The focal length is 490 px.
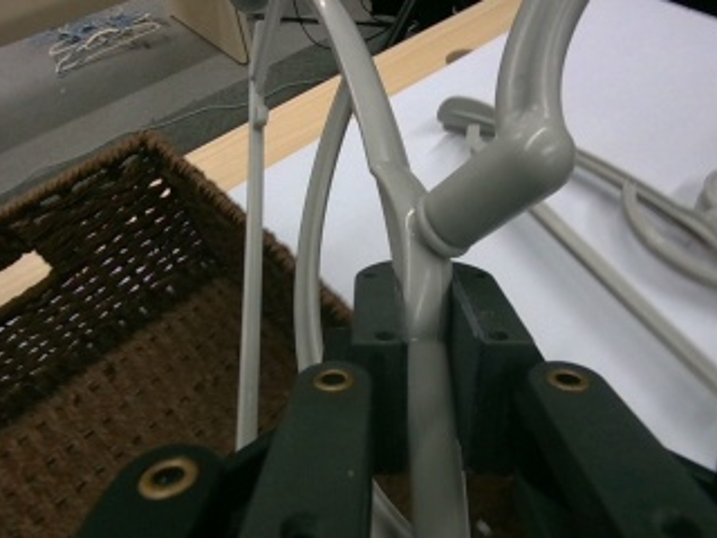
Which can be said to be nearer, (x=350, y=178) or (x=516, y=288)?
(x=516, y=288)

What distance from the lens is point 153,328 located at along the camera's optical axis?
343mm

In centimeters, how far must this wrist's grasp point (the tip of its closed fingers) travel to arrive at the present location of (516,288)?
26.4

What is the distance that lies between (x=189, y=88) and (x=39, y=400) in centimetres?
156.3

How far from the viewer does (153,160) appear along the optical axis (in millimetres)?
295

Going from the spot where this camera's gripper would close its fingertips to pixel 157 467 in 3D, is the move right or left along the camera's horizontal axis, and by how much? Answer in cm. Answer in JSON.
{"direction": "left", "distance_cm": 3.9}

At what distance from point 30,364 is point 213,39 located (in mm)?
1753

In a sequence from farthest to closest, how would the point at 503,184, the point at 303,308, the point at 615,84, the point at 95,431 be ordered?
the point at 615,84 → the point at 95,431 → the point at 303,308 → the point at 503,184

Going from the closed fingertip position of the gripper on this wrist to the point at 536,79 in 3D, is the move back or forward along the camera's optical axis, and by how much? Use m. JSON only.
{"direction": "back", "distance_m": 0.031}

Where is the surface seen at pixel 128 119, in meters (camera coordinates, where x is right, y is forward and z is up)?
(-0.734, 1.587, 0.478)

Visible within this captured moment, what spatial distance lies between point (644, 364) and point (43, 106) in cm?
192.1

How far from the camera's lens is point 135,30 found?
190.9cm

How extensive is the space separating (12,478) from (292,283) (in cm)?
20.8

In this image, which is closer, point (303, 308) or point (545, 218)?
point (303, 308)

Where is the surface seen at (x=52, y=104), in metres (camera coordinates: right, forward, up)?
(-1.018, 1.659, 0.549)

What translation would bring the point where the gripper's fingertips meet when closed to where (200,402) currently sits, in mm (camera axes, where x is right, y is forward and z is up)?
(-114, 196, -76)

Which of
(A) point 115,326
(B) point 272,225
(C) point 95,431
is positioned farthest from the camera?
(B) point 272,225

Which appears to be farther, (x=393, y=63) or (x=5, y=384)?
(x=393, y=63)

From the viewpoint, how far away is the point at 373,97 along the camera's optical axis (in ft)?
0.416

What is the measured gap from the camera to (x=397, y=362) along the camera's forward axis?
79 millimetres

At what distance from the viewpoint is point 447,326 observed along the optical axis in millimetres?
97

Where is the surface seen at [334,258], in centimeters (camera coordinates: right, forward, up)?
(-1.8, 38.1, 0.8)

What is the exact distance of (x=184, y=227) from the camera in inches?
13.53

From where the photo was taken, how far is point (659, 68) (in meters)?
0.506

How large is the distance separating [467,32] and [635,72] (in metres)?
0.209

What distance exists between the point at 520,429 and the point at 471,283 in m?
0.032

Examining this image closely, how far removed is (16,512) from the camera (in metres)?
0.277
